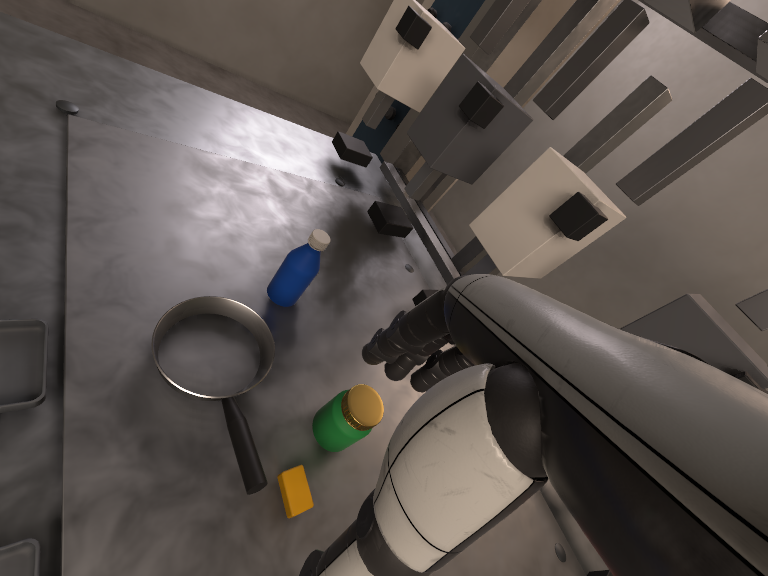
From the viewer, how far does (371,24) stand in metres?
2.884

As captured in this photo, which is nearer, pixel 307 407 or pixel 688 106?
pixel 307 407

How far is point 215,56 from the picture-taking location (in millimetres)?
2635

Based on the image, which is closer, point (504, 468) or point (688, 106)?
point (504, 468)

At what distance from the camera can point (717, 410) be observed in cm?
6.4

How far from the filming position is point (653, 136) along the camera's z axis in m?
2.173

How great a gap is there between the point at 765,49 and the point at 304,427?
917mm

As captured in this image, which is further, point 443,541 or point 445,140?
point 445,140

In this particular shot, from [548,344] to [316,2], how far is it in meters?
3.385

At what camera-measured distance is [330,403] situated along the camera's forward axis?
46.8 cm

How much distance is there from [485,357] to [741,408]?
0.063m

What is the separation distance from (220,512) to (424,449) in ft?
1.257

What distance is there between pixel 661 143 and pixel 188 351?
9.215ft

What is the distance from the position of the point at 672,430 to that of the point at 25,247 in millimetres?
616

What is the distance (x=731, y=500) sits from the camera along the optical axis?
0.055m

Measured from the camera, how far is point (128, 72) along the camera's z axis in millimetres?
723

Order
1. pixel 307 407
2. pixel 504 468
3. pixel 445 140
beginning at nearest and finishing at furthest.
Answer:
pixel 504 468 → pixel 307 407 → pixel 445 140

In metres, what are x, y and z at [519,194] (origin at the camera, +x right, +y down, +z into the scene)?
(0.226, -0.156, 0.567)

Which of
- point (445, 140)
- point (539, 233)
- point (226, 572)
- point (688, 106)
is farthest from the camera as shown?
point (688, 106)

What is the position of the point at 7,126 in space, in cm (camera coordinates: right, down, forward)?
(-55.1, -23.6, 49.8)

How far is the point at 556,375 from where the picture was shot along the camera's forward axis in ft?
0.287

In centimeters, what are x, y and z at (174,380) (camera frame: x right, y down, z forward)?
(-25.9, 11.4, 42.0)

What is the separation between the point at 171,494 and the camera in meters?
0.355
